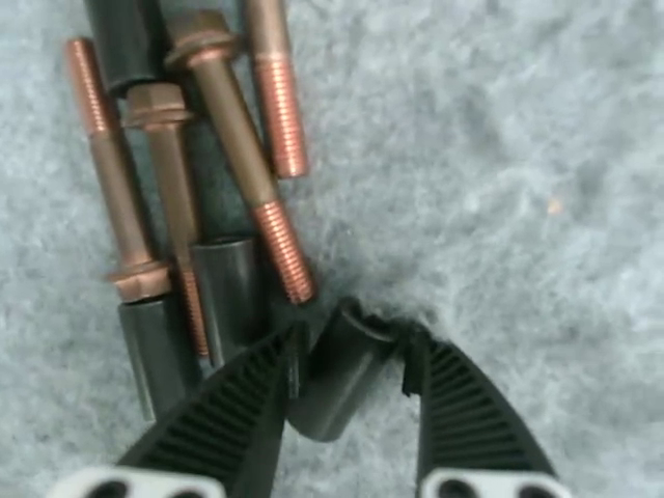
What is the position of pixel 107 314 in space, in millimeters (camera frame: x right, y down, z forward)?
(-75, 21, 150)

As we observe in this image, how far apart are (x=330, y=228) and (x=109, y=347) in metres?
0.086

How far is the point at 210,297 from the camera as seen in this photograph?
0.398ft

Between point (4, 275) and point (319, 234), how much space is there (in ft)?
0.377

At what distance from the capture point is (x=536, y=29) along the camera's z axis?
0.330ft

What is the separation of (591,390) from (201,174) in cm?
11.4

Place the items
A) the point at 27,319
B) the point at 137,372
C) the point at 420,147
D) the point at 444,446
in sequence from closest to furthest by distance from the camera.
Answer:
the point at 444,446 → the point at 420,147 → the point at 137,372 → the point at 27,319

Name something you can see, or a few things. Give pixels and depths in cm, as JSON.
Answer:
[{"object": "copper bolt", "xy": [232, 136], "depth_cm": 11.6}, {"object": "grey carpet", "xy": [519, 155], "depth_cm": 10.6}, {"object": "black sleeve", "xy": [338, 389], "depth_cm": 11.8}]

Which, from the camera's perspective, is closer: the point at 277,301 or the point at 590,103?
the point at 590,103

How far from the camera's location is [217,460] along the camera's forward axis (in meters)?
0.082

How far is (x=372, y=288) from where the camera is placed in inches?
4.81

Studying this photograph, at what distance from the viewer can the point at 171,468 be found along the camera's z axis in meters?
0.079

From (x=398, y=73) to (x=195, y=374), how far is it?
0.325ft

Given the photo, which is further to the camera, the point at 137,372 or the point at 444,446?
the point at 137,372

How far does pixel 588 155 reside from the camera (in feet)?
0.335

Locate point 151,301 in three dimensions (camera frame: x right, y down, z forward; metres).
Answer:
(-0.053, 0.014, 0.129)

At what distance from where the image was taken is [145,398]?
13.4 centimetres

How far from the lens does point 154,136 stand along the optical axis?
11.9 centimetres
